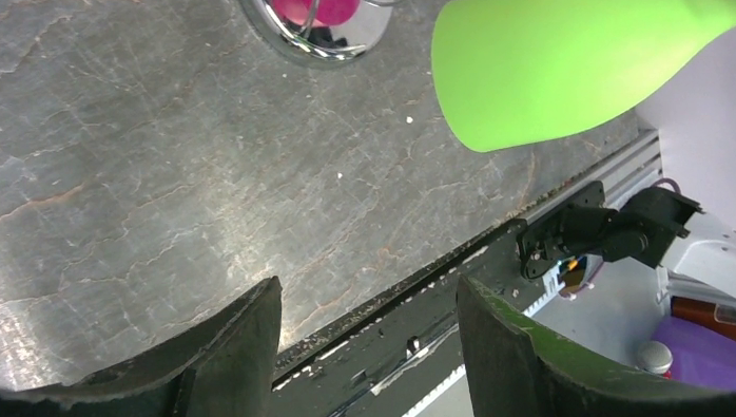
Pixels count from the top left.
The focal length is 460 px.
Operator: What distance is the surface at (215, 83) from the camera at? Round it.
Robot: 35 centimeters.
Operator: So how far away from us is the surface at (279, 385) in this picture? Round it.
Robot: 39 centimeters.
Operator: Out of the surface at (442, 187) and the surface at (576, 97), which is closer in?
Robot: The surface at (576, 97).
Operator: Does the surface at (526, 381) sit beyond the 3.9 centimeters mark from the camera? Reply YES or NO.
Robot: YES.
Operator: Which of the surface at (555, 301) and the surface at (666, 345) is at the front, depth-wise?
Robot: The surface at (555, 301).
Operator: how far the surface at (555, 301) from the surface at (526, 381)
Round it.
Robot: 60 centimeters.
